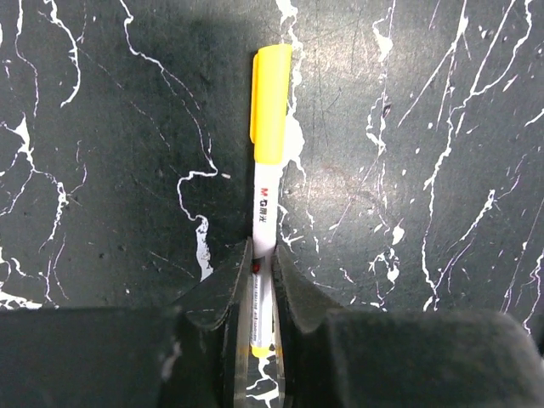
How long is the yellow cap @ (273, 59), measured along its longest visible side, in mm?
Roughly 41 millimeters.
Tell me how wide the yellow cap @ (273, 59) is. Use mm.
Roughly 14 millimeters.
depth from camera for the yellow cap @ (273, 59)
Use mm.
Roughly 113 millimeters.
